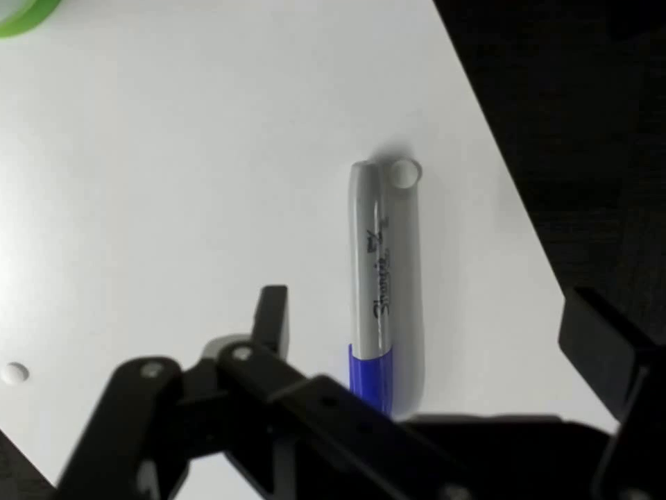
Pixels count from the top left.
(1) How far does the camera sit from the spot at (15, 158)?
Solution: roughly 22.4 cm
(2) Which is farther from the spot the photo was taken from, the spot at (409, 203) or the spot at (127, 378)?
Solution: the spot at (409, 203)
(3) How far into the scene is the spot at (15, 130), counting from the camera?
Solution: roughly 21.9 cm
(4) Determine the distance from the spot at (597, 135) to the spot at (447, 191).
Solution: roughly 67.0 cm
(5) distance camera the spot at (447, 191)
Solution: roughly 21.5 cm
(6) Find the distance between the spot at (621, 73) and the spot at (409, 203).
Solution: roughly 68.4 cm
